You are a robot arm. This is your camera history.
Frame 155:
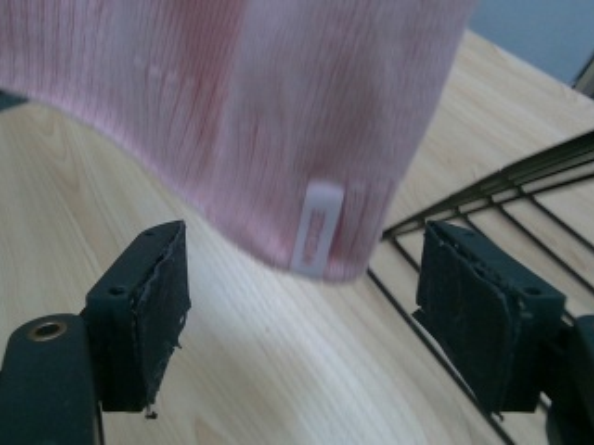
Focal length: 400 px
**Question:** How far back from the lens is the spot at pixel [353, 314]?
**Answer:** 27.3 cm

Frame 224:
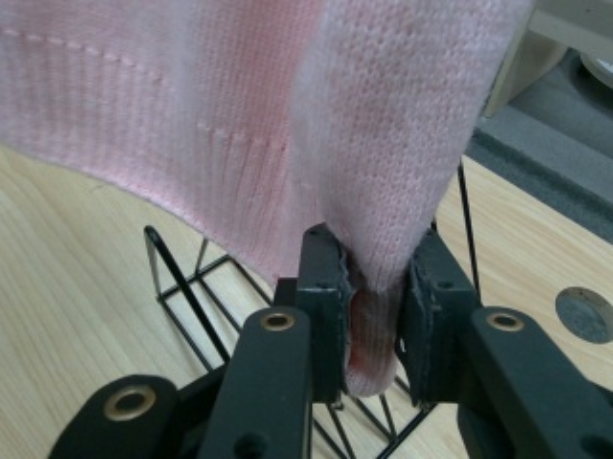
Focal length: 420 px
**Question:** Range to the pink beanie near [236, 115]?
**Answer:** 13.0 cm

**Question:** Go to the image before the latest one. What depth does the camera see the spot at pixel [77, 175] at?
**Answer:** 33.1 cm

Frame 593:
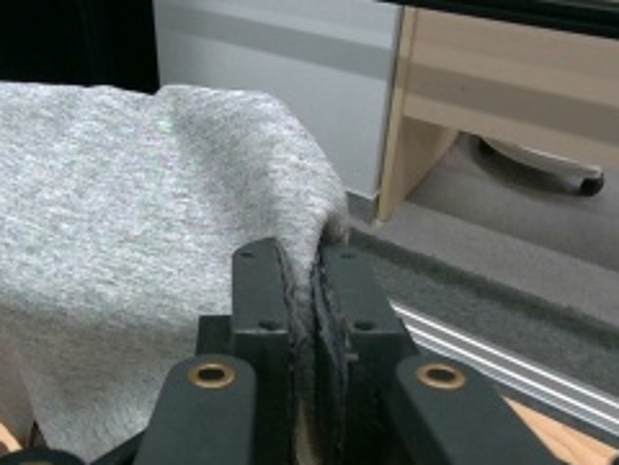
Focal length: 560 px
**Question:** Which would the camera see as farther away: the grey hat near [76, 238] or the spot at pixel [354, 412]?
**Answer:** the grey hat near [76, 238]

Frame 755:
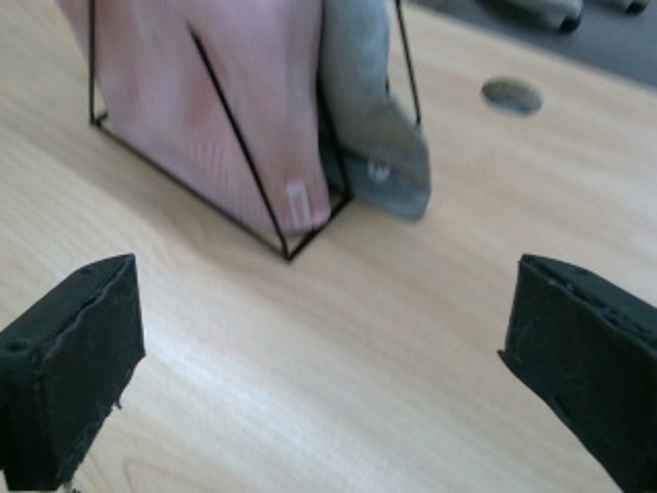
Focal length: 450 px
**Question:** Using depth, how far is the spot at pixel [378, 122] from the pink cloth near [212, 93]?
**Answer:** 8.5 cm

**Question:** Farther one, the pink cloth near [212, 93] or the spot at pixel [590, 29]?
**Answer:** the spot at pixel [590, 29]

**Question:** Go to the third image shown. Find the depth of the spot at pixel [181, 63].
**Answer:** 167.9 cm

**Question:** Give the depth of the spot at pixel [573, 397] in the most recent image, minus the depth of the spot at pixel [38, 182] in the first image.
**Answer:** -24.5 cm

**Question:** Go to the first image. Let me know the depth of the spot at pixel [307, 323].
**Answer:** 26.7 cm

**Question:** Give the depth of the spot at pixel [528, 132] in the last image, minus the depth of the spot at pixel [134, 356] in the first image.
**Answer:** 28.9 cm

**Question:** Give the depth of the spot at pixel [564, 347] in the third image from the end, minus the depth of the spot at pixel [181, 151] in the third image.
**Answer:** 13.4 cm

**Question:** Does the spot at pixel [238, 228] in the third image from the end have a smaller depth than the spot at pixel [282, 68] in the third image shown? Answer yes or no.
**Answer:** yes

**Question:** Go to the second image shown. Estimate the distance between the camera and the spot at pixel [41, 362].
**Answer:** 29.5 cm

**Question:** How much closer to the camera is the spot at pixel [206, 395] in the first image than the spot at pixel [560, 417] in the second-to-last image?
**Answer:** 88.0 cm

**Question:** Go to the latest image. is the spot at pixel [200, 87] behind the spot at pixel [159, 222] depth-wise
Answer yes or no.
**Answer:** no

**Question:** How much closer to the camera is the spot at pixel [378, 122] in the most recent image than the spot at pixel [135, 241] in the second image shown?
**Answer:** 12.6 cm

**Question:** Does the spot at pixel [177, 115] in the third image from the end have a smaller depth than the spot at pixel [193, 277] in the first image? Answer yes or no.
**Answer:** yes

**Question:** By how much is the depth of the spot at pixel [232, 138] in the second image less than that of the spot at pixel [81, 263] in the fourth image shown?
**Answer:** 11.0 cm

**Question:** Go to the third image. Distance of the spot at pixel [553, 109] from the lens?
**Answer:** 123.8 cm

